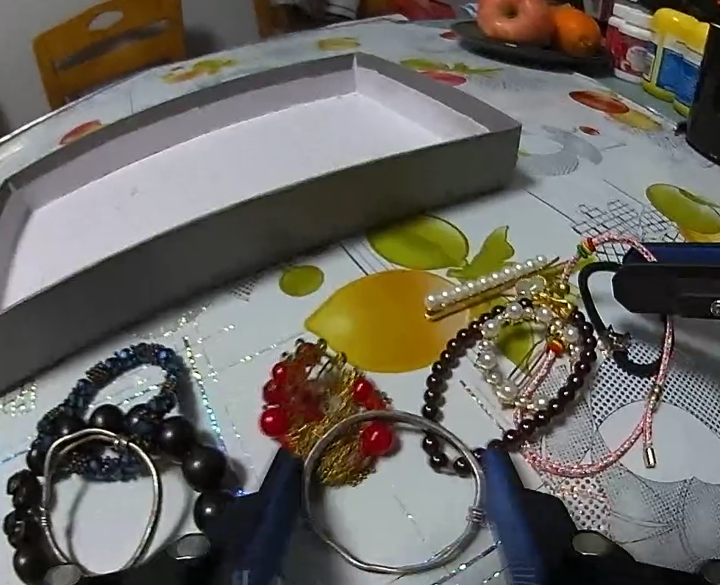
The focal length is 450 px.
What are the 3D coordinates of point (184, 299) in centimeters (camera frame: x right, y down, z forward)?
(-7.5, 0.2, 18.4)

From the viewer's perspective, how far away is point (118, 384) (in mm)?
155

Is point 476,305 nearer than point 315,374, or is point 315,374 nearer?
point 315,374

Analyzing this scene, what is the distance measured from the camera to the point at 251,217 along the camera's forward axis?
174 mm

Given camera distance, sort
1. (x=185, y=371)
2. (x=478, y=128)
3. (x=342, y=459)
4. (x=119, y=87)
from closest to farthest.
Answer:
(x=342, y=459) → (x=185, y=371) → (x=478, y=128) → (x=119, y=87)

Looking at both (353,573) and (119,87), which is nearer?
(353,573)

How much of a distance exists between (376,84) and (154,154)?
0.176 metres

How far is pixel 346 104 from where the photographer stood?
0.336 metres

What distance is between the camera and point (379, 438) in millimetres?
126

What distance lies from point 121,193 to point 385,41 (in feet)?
1.366

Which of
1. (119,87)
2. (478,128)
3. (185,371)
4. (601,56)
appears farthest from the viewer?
(119,87)

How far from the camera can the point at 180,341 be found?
0.170 meters

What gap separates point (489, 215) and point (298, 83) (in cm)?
20.7

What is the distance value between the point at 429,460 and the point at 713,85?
0.366 metres

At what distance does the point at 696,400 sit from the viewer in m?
0.129

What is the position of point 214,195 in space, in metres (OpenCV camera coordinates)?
(-0.083, -0.057, 0.248)

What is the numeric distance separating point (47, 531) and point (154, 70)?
611mm

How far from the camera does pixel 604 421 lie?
12.9 cm

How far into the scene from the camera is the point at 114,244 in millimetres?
223

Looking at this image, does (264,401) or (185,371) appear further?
(185,371)

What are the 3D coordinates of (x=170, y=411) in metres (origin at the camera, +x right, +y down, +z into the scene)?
(-0.064, 0.038, 0.139)

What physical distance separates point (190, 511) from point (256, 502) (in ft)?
0.135

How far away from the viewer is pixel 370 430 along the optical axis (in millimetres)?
128
